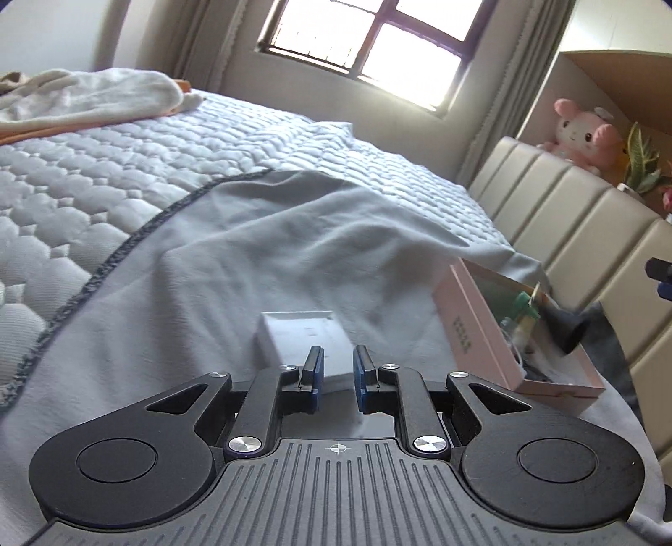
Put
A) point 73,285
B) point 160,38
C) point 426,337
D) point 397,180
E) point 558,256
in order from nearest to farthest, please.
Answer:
point 73,285 → point 426,337 → point 558,256 → point 397,180 → point 160,38

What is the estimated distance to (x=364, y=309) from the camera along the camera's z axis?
334 mm

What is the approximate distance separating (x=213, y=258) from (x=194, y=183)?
22.3 centimetres

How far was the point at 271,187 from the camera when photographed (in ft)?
1.524

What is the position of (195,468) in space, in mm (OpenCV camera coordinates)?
(-28, 38, 49)

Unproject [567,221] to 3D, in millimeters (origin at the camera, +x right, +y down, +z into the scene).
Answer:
(611, -146, 656)

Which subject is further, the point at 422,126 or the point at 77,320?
the point at 422,126

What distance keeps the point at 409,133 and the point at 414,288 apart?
6.420 feet

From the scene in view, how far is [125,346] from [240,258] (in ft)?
0.472

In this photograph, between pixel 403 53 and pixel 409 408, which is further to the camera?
pixel 403 53

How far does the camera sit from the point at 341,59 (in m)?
1.834

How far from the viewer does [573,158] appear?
97.1 centimetres

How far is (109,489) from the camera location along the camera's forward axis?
37mm

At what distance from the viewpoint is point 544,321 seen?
408 millimetres

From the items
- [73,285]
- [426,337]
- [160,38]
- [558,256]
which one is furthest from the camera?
[160,38]

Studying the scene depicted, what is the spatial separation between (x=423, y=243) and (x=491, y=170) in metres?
0.982

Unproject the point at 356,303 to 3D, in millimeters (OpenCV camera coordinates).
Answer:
(22, 29, 335)

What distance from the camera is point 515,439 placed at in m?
0.056

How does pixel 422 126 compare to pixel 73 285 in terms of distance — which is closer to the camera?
pixel 73 285

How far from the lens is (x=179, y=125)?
25.79 inches

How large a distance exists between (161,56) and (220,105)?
54.68 inches

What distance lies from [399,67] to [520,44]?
3.031 ft

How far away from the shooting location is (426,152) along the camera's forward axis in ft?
6.790
